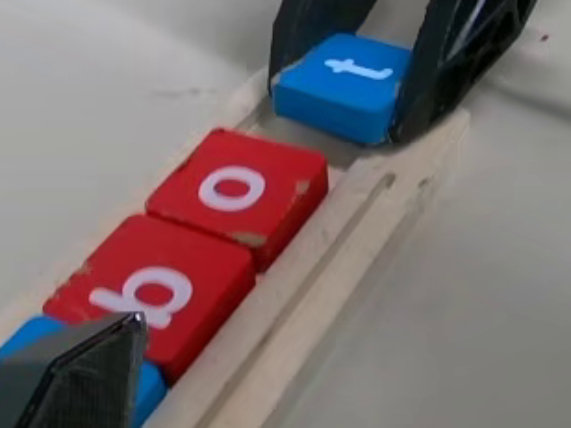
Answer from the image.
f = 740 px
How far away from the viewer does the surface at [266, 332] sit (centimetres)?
14.1 cm
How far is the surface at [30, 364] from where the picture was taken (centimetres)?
7.8 cm
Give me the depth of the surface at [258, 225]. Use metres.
0.154 m
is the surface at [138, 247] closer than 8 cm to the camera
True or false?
False
